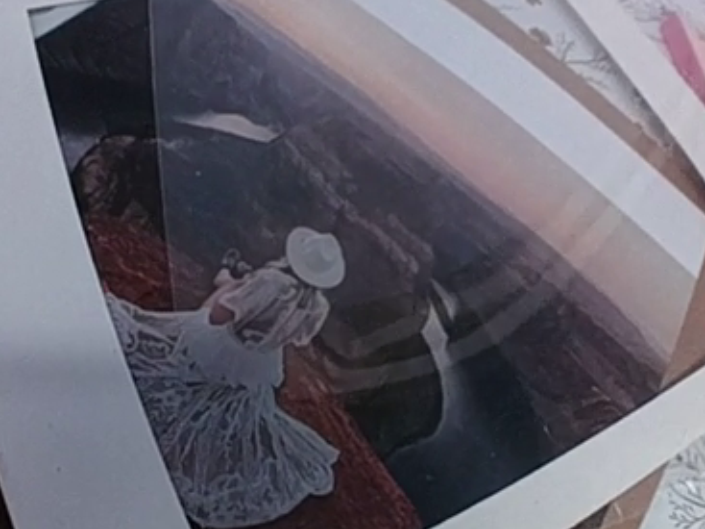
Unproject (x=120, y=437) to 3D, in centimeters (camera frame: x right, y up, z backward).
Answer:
(-7.2, -5.3, -18.8)

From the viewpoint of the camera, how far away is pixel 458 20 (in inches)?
13.28

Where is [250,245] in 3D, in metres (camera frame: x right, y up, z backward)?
(-0.036, 0.007, -0.231)

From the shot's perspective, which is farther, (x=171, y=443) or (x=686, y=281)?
(x=686, y=281)

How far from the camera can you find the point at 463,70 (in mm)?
315

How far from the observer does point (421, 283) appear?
24.5 centimetres

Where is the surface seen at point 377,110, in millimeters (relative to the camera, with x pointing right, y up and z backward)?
(11, 67, -282)

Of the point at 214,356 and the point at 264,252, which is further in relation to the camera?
the point at 264,252

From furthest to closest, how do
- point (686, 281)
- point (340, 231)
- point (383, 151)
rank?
point (686, 281) → point (383, 151) → point (340, 231)

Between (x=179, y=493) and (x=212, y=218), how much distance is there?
0.320ft

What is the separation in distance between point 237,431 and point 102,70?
0.157 metres

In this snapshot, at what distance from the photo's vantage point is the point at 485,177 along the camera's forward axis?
28.3 centimetres

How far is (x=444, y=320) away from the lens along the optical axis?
0.241 m

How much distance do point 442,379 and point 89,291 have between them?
0.126 metres

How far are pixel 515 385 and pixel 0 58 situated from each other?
247 mm

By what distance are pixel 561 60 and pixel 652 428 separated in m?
0.211

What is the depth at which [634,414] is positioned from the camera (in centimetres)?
25.1

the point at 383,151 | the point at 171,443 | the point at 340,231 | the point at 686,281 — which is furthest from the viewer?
the point at 686,281

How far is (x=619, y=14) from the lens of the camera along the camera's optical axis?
16.06 inches

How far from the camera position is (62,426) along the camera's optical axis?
0.604ft

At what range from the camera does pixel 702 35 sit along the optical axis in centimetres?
44.7

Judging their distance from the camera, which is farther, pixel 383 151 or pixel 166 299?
pixel 383 151

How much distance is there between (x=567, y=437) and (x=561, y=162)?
0.137 meters
